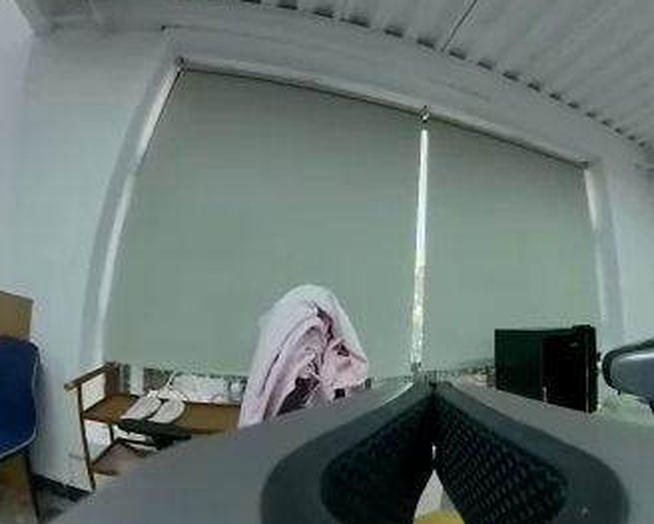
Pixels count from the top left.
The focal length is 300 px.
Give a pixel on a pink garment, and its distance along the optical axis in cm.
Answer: (306, 345), 67 cm
